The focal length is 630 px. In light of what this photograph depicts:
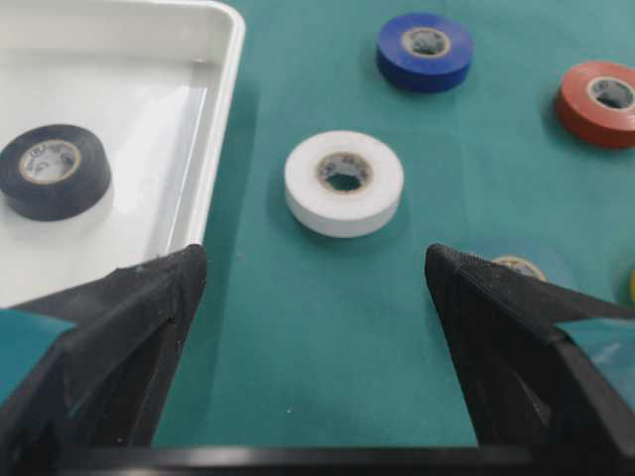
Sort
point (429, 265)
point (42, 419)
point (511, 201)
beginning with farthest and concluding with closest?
point (511, 201) → point (429, 265) → point (42, 419)

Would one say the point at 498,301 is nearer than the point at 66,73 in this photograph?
Yes

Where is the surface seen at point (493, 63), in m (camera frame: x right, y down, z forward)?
(0.146, -0.135, 0.502)

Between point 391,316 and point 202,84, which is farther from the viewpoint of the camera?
point 202,84

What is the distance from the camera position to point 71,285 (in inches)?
14.53

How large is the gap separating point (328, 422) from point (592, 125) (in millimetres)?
283

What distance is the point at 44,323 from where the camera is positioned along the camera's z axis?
103 millimetres

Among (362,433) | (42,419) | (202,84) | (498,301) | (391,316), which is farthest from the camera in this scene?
(202,84)

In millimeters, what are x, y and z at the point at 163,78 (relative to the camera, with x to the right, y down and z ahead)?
(-111, -117, 478)

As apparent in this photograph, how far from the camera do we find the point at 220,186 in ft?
1.372

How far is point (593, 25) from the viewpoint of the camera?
53.8 cm

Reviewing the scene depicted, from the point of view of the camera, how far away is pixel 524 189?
425 millimetres

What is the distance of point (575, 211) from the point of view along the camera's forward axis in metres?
0.416

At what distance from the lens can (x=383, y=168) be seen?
407mm

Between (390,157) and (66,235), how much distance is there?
0.688 feet

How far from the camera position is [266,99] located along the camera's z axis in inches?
18.48

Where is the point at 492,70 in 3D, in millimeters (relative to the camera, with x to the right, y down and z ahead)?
(144, -128, 497)

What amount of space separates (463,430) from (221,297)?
5.98 inches

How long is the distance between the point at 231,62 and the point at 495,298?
0.351m

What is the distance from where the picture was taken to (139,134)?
443mm

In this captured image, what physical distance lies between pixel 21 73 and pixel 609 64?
447 mm

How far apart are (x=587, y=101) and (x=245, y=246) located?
10.57 inches

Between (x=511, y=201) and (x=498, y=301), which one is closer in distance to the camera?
(x=498, y=301)
